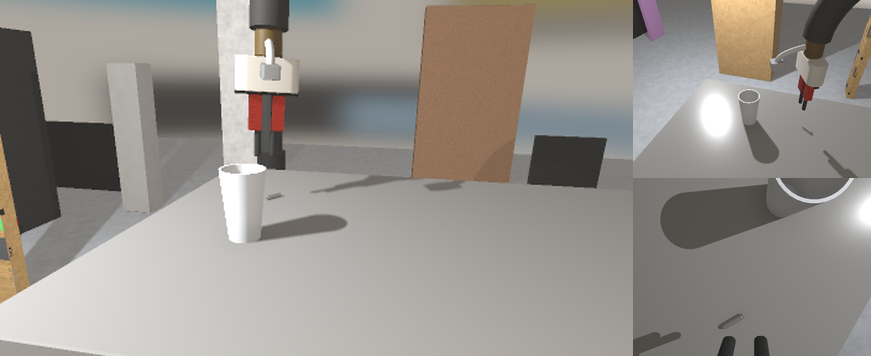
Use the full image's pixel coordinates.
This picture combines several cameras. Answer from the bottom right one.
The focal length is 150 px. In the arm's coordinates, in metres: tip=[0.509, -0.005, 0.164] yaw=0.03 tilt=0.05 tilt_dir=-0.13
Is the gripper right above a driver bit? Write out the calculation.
Driver bit: at (732, 321)
Where the gripper would land: (745, 305)
Gap right in the picture ≈ -0.021 m
Gap up in the picture ≈ -0.022 m
Picture right, in the arm's axes = (cos(yaw), sin(yaw)) = (cos(0.03), sin(0.03)) = (1.000, 0.030)
Picture up, in the arm's axes = (-sin(yaw), cos(yaw)) = (-0.030, 1.000)
Move = gap right · picture right + gap up · picture up = -0.021 · (1.000, 0.030) + (-0.022) · (-0.030, 1.000) = (-0.020, -0.023) m
Goal = tip + move = (0.509, -0.005) + (-0.020, -0.023) = (0.489, -0.028) m
Distance to move = √((-0.020)² + (-0.023)²) = 0.030 m
Lined up (within 0.02 m)? 0.030 ≥ 0.02, so no
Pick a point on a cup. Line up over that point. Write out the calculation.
Cup: at (803, 188)
Where the gripper would land: (745, 305)
Gap right in the picture ≈ 0.080 m
Gap up in the picture ≈ 0.168 m
Picture right, in the arm's axes = (cos(yaw), sin(yaw)) = (cos(0.03), sin(0.03)) = (1.000, 0.030)
Picture up, in the arm's axes = (-sin(yaw), cos(yaw)) = (-0.030, 1.000)
Move = gap right · picture right + gap up · picture up = 0.080 · (1.000, 0.030) + 0.168 · (-0.030, 1.000) = (0.075, 0.170) m
Goal = tip + move = (0.509, -0.005) + (0.075, 0.170) = (0.584, 0.165) m
Distance to move = √(0.075² + 0.170²) = 0.186 m
Lined up already (within 0.02 m)? 0.186 ≥ 0.02, so no
